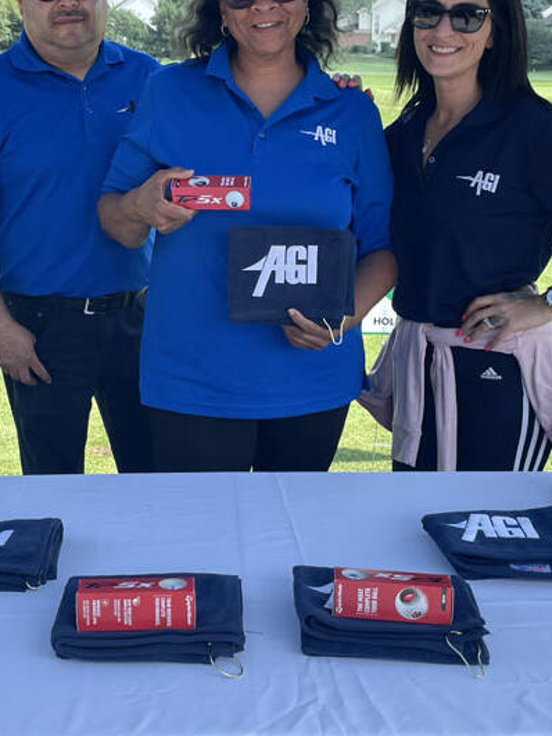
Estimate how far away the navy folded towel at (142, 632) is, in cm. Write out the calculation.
Edges: (54, 618), (243, 618)
Actual span ≈ 23.7 cm
Span in pixels = 243 − 54 = 189 px
Focal length ≈ 1050 px
Distance from the camera = focal length × actual span ÷ span in pixels = 1050 × 23.7 ÷ 189 = 131.7 cm
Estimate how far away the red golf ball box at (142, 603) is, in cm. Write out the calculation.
Edges: (75, 605), (196, 602)
Actual span ≈ 15.4 cm
Span in pixels = √((196 − 75)² + (605 − 602)²) = 121 px
Distance from the camera = focal length × actual span ÷ span in pixels = 1050 × 15.4 ÷ 121 = 133.6 cm
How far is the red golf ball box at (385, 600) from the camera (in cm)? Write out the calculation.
Edges: (332, 592), (454, 601)
Actual span ≈ 15.6 cm
Span in pixels = √((454 − 332)² + (601 − 592)²) = 122 px
Distance from the camera = focal length × actual span ÷ span in pixels = 1050 × 15.6 ÷ 122 = 134.3 cm
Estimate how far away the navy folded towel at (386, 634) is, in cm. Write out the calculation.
Edges: (295, 610), (484, 622)
Actual span ≈ 23.8 cm
Span in pixels = √((484 − 295)² + (622 − 610)²) = 189 px
Distance from the camera = focal length × actual span ÷ span in pixels = 1050 × 23.8 ÷ 189 = 132.2 cm
